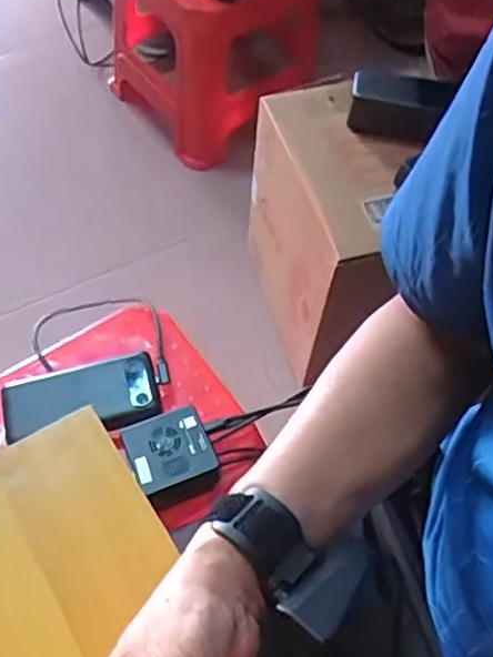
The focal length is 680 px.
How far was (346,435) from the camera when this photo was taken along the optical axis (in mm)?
391

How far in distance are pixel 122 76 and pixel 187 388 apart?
707mm

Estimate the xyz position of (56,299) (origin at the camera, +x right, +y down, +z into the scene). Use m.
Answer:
(-0.287, -0.043, 1.028)

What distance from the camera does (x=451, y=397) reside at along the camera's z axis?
413 millimetres

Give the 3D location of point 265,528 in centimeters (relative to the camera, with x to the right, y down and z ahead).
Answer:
(1.0, 10.4, 34.8)

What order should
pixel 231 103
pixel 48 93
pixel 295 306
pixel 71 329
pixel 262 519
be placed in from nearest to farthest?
pixel 262 519, pixel 71 329, pixel 295 306, pixel 231 103, pixel 48 93

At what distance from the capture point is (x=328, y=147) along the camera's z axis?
2.707 ft

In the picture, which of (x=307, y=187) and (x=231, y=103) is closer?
(x=307, y=187)

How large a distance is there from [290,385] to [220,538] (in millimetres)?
748

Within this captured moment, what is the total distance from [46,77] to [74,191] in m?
0.252

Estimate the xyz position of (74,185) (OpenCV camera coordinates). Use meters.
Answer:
(-0.367, -0.301, 1.479)

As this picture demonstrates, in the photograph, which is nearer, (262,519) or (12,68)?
(262,519)

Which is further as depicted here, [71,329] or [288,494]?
[71,329]

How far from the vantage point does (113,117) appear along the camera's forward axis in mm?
1455

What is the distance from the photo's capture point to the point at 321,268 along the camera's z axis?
0.813m

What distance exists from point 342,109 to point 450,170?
57.1cm

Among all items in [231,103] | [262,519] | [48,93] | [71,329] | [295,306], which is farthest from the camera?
[48,93]

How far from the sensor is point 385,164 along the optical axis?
803 millimetres

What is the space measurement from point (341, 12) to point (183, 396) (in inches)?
35.58

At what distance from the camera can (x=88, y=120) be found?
4.644 feet

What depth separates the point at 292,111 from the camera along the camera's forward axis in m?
0.847

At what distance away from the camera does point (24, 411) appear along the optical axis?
664 mm

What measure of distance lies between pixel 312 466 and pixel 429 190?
160 mm
